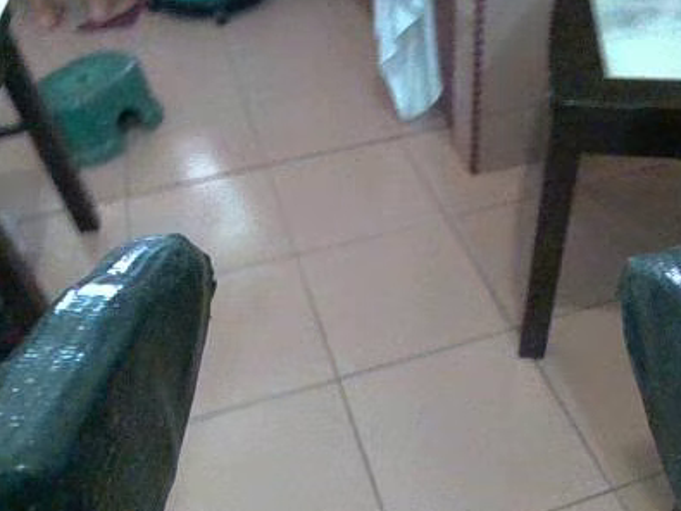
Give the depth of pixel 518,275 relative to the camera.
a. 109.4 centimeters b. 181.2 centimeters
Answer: a.
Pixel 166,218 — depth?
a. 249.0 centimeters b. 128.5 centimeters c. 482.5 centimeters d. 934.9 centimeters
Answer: b.
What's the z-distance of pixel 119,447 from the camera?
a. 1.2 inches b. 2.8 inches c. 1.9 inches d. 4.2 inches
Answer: b.
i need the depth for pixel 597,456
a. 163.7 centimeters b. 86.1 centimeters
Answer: b.
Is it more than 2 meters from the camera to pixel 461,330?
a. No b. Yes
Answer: a.
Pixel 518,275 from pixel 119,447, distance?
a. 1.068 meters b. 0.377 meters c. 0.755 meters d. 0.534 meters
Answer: a.
